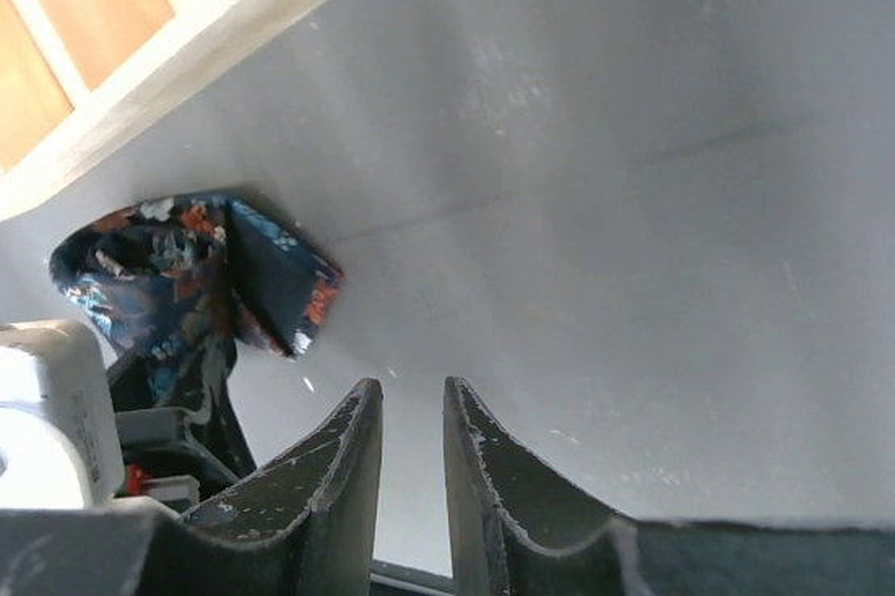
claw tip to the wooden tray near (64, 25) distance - 6.7 inches
